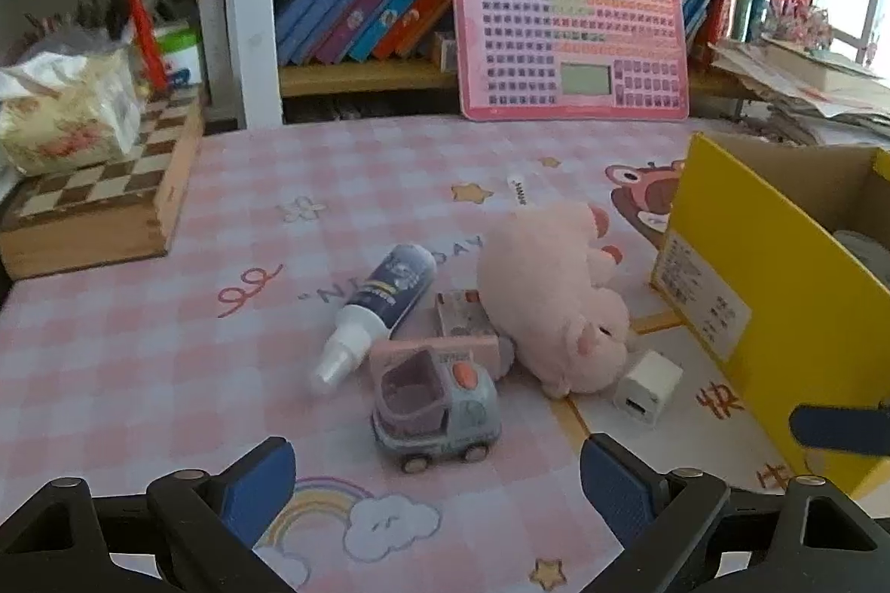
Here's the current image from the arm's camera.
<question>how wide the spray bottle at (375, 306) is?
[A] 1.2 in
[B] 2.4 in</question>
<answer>[A] 1.2 in</answer>
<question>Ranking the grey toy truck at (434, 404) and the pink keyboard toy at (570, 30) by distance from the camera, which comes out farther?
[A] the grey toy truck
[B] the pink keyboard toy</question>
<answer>[B] the pink keyboard toy</answer>
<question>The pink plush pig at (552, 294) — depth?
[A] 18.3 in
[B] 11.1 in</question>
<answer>[B] 11.1 in</answer>
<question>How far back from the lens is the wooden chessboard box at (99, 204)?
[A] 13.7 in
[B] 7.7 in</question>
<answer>[A] 13.7 in</answer>
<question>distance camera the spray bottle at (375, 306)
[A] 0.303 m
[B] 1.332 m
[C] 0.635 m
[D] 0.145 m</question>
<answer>[A] 0.303 m</answer>
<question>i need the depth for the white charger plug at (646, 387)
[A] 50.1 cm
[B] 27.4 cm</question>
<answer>[B] 27.4 cm</answer>
